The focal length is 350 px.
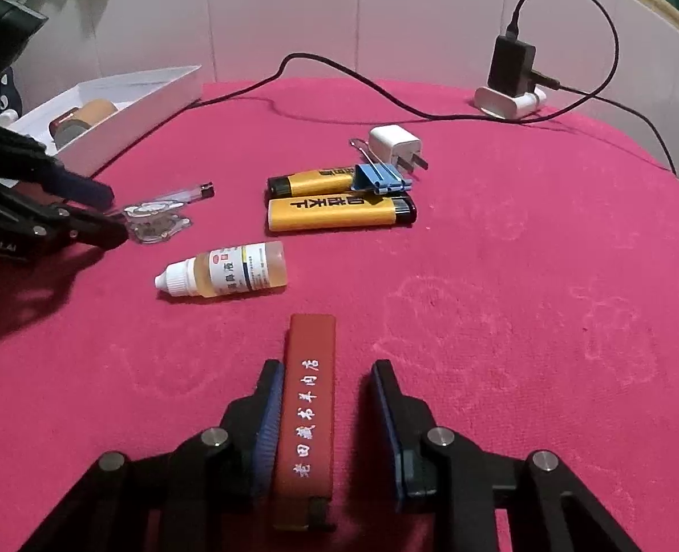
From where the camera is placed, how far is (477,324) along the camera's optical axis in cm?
14.7

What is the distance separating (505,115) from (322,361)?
357 millimetres

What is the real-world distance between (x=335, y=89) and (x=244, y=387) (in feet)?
1.201

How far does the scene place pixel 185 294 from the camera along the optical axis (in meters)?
0.145

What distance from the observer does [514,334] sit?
14.3cm

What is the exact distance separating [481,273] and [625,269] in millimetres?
115

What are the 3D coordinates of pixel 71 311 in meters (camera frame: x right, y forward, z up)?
(-0.138, 0.143, -0.018)

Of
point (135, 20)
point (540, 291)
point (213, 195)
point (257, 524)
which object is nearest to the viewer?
point (257, 524)

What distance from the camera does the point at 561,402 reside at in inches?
4.63

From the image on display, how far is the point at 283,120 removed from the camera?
0.303 meters

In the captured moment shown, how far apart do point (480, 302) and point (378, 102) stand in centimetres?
27.7

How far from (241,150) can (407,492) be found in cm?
25.9

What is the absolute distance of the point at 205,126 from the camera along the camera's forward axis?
29.9 cm

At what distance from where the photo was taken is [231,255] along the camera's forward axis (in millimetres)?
145

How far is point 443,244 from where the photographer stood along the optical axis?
183mm

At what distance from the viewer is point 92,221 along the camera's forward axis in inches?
6.12

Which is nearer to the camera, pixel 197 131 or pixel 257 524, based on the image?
pixel 257 524

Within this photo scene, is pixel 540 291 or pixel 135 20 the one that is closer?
pixel 540 291

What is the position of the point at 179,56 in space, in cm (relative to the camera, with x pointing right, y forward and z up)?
(-22.1, 38.5, 30.9)

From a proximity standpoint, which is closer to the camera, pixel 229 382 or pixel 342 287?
pixel 229 382

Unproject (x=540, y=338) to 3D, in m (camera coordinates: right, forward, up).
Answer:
(0.092, 0.141, -0.028)

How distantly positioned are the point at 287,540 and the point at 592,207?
0.290 metres

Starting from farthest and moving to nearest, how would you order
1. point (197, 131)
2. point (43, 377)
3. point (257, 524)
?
point (197, 131), point (43, 377), point (257, 524)
